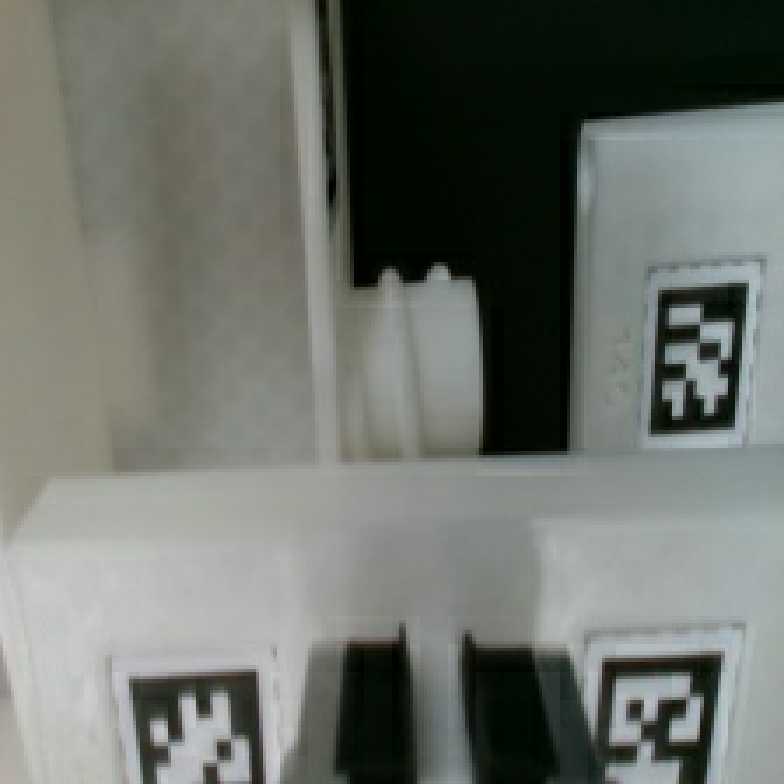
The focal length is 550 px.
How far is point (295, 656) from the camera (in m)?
0.074
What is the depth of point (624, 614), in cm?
7.4
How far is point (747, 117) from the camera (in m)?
0.118
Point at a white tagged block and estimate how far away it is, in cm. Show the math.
Location: (204, 719)
Edges: (120, 717), (278, 717)
Apparent size = 278 − 120 = 158 px
Physical size ≈ 2.1 cm
Depth = focal length × physical size / apparent size = 550 × 2.1 / 158 = 7.3 cm
